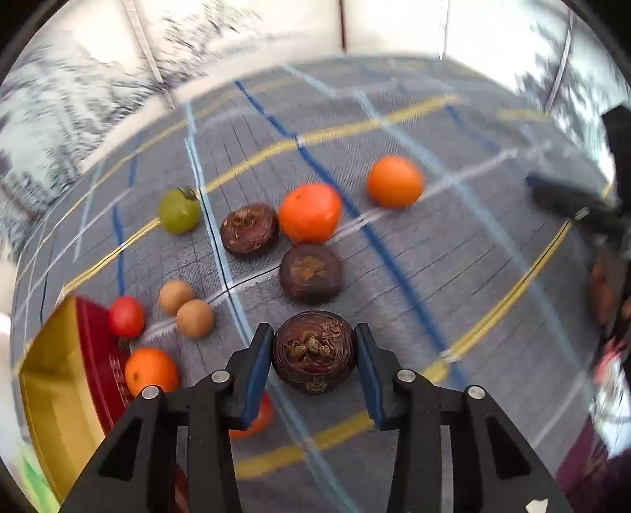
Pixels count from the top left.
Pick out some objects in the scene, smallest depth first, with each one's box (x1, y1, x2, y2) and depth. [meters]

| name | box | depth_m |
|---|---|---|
| orange fruit | [124, 347, 179, 397] | 0.109 |
| small brown longan | [176, 299, 214, 339] | 0.127 |
| red cherry tomato | [109, 296, 145, 339] | 0.128 |
| small brown longan | [158, 279, 194, 316] | 0.134 |
| orange fruit | [278, 183, 342, 243] | 0.138 |
| orange fruit | [366, 156, 424, 209] | 0.153 |
| green tomato | [158, 189, 201, 234] | 0.158 |

